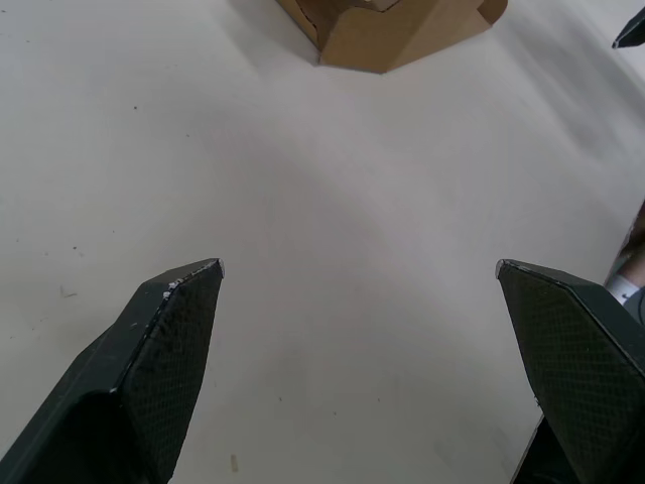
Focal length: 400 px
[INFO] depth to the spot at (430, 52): 10.0 in.
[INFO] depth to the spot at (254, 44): 7.7 in.
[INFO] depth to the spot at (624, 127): 13.3 in.
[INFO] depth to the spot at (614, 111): 13.6 in.
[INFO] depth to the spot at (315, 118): 7.5 in.
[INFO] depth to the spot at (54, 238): 4.8 in.
